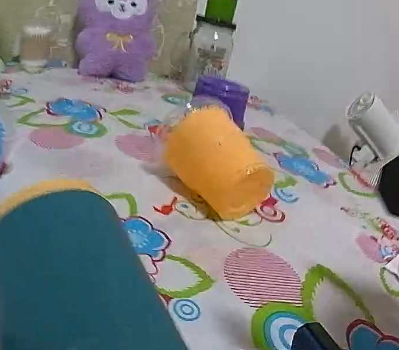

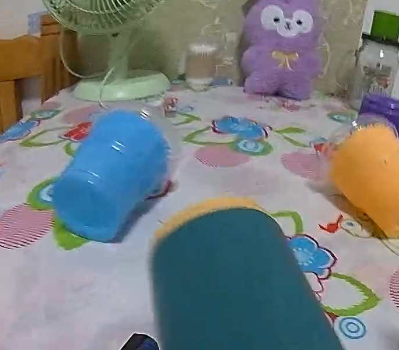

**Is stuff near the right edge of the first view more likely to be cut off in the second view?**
yes

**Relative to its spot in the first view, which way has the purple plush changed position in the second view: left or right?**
right

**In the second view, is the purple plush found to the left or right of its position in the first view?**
right

